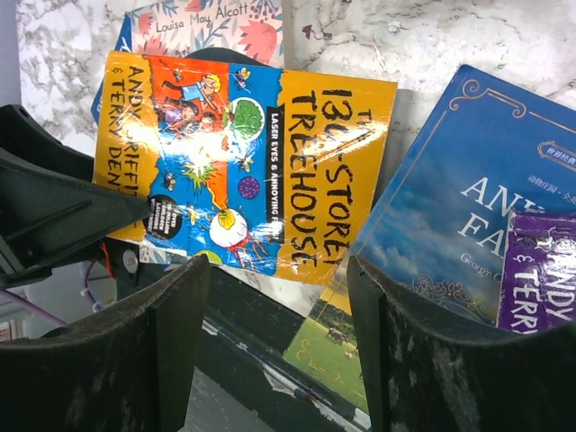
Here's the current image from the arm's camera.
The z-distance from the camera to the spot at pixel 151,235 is 24.6 centimeters.
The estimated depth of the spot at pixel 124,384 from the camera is 7.4 centimeters.
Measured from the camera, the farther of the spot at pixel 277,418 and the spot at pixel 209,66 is the spot at pixel 277,418.
